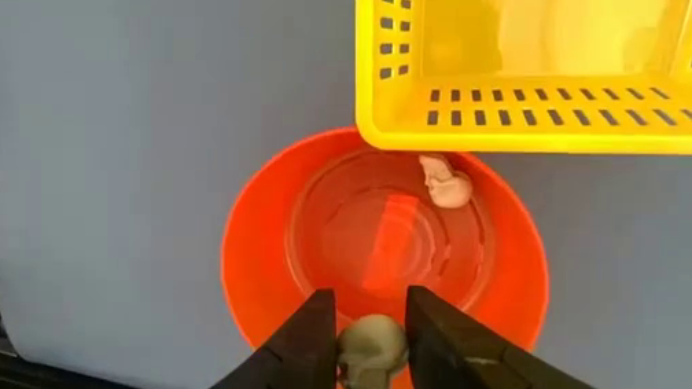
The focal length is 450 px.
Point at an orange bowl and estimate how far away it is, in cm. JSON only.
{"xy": [337, 227], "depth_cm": 20.2}
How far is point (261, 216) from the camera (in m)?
0.18
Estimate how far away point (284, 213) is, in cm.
19.2
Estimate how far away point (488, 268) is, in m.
0.19
